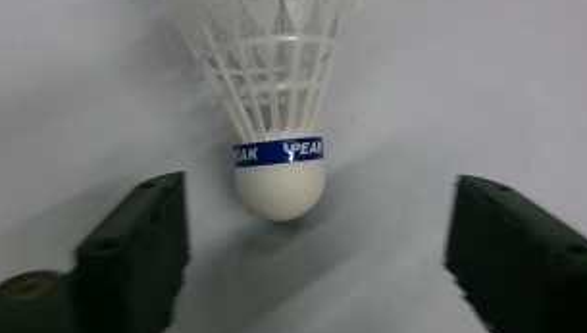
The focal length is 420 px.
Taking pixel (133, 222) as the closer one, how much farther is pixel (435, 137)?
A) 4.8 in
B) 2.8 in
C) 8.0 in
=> B
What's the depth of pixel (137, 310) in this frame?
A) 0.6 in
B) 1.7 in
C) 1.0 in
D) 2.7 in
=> D
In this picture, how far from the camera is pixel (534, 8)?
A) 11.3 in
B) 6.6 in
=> B
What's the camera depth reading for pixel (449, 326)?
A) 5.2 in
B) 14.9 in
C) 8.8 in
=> A
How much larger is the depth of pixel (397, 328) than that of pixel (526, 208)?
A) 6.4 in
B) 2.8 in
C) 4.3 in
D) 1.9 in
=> D
